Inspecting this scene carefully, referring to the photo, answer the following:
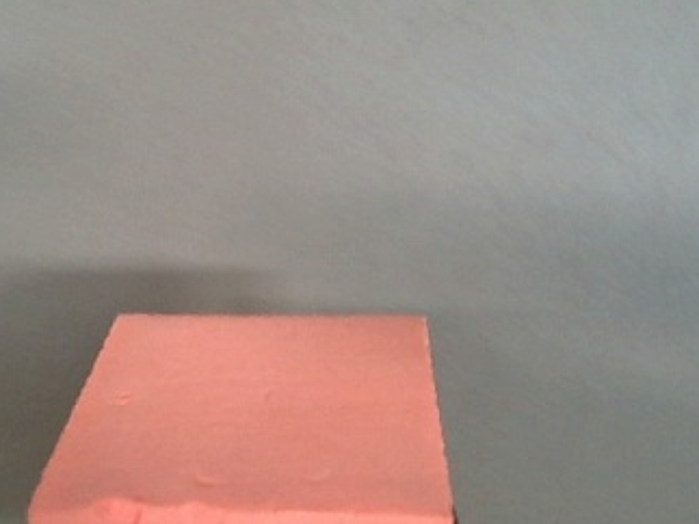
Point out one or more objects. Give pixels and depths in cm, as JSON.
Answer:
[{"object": "matte orange foam cube", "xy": [249, 449], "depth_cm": 13.2}]

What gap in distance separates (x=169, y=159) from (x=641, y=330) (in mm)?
149

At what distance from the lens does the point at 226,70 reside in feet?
0.727

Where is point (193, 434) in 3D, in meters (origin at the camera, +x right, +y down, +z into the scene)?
(-0.025, 0.028, 0.135)

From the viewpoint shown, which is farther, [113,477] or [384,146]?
[384,146]

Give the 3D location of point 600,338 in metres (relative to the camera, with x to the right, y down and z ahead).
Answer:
(0.075, 0.023, 0.257)

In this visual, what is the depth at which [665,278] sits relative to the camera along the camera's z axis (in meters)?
0.257

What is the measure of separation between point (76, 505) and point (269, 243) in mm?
122

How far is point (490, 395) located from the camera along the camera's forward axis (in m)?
0.253

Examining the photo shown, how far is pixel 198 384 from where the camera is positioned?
0.486 feet

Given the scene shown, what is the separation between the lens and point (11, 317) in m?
0.223

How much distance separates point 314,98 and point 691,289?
12.9cm

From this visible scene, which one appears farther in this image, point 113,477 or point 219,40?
point 219,40

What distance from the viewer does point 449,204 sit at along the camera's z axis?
0.787 ft

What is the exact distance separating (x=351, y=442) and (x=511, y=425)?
133 millimetres

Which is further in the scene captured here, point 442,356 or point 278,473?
point 442,356

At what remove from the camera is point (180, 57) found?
21.9 cm

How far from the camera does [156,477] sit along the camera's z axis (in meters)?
0.124
